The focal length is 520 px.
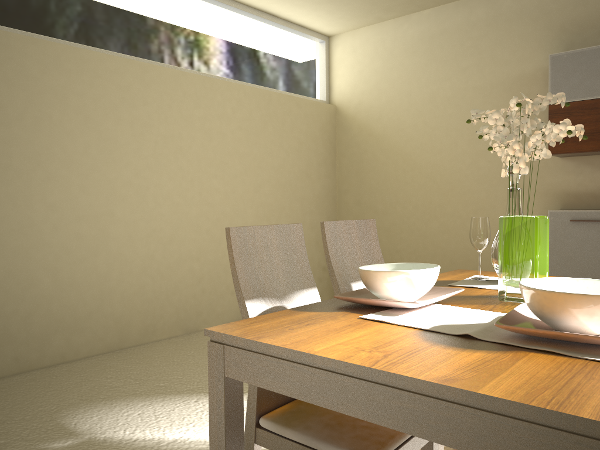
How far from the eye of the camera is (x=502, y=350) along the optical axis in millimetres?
1018

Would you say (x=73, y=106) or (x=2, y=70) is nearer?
(x=2, y=70)

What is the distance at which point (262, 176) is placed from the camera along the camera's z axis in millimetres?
5031

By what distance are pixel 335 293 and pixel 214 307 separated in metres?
2.83

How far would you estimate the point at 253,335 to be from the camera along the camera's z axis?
3.80 ft

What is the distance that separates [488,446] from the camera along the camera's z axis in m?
0.79

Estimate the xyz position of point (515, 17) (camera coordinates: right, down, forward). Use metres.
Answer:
(1.90, -1.83, 4.58)

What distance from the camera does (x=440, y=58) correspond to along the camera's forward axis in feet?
16.6

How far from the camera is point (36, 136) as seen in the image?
3446 millimetres

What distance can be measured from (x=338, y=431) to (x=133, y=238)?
300 centimetres

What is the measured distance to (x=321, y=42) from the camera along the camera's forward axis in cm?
586

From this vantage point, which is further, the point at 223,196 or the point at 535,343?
the point at 223,196

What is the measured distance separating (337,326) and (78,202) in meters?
2.96

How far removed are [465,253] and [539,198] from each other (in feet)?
2.75

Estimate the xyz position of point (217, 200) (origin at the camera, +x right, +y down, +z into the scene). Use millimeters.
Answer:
(-736, -221, 4612)

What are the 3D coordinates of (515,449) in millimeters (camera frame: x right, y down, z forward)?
(317, 331, 766)

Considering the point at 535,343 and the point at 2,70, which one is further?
the point at 2,70

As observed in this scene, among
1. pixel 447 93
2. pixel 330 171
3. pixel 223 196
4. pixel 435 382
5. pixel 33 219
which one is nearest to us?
pixel 435 382

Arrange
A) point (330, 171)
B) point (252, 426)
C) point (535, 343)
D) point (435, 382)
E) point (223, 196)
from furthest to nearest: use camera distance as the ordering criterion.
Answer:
1. point (330, 171)
2. point (223, 196)
3. point (252, 426)
4. point (535, 343)
5. point (435, 382)

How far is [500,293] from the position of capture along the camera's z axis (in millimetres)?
1524

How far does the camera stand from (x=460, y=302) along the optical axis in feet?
4.98

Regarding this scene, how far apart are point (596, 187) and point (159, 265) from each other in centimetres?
359

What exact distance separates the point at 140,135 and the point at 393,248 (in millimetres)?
2807
